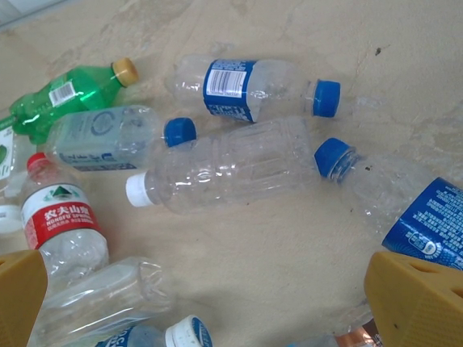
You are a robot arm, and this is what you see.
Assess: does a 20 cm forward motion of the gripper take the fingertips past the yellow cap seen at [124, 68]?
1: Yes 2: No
2
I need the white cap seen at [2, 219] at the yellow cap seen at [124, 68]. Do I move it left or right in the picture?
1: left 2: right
2
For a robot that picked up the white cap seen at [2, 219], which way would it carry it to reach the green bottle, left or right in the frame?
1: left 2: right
2
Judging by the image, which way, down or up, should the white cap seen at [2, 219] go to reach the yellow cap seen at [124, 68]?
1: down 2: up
2
